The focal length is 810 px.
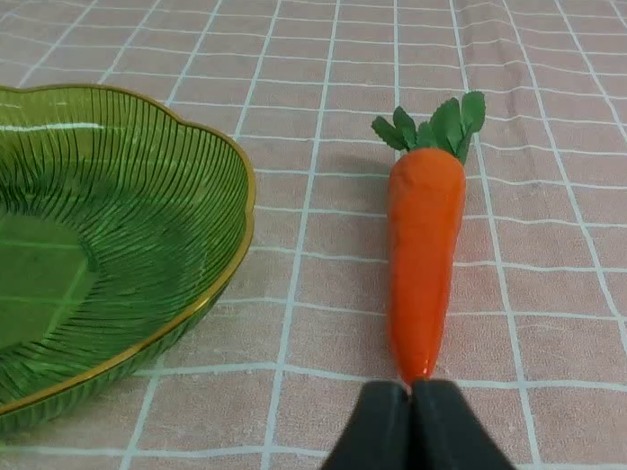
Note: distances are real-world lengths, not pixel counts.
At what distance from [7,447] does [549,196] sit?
11.47 inches

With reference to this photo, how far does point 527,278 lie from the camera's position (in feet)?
1.25

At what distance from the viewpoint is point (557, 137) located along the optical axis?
495 mm

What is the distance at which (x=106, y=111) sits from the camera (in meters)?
0.45

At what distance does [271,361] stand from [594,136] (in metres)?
0.27

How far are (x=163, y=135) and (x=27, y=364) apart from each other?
14.6 centimetres

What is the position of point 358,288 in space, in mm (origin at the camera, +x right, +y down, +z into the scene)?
(21, 25, 374)

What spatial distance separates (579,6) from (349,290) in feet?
1.41

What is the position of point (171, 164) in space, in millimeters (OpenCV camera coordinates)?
(-72, -36, 425)

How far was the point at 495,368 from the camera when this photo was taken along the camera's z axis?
33.1cm

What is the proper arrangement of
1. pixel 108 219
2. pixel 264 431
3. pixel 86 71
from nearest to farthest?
pixel 264 431
pixel 108 219
pixel 86 71

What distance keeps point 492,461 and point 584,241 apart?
1.103 feet

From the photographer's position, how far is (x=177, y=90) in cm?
54.8

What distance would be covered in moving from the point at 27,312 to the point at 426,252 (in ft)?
0.57

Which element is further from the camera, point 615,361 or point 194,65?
point 194,65

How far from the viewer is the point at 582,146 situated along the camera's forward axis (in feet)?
1.59

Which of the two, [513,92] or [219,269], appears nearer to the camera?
[219,269]

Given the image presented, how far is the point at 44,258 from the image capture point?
15.46 inches

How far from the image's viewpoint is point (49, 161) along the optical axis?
1.459 feet

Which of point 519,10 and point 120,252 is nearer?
point 120,252

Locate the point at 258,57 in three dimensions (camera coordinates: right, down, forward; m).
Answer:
(-0.039, -0.129, 0.593)

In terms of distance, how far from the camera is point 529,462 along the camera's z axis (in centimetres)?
29.2

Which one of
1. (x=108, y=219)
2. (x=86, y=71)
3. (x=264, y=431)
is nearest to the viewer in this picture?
(x=264, y=431)
